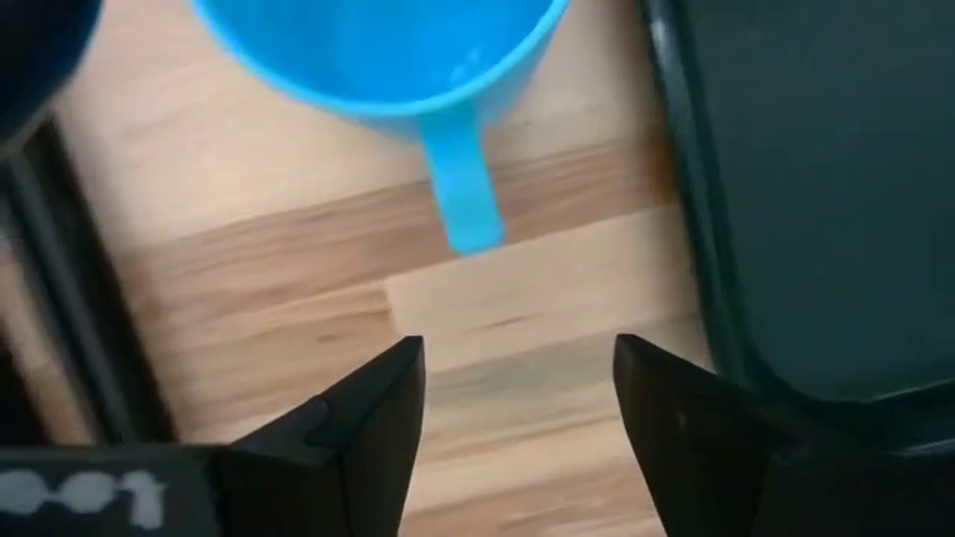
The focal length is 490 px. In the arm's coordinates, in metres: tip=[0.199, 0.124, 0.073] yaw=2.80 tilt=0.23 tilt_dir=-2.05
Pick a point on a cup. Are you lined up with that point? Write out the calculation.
Cup: pixel (415, 66)
Going straight down, the gripper lands at: (500, 296)
Gap right in the image ≈ -0.031 m
Gap up in the image ≈ 0.089 m
Image right, in the arm's axes = (cos(yaw), sin(yaw)) = (cos(2.80), sin(2.80)) = (-0.942, 0.335)
Image up, in the arm's axes = (-sin(yaw), cos(yaw)) = (-0.335, -0.942)
Move = gap right × image right + gap up × image up = -0.031 × (-0.942, 0.335) + 0.089 × (-0.335, -0.942) = (-0.001, -0.094) m
Goal = tip + move = (0.199, 0.124) + (-0.001, -0.094) = (0.198, 0.030) m
Distance to move = √((-0.001)² + (-0.094)²) = 0.094 m
Lined up (within 0.02 m)? 0.094 ≥ 0.02, so no
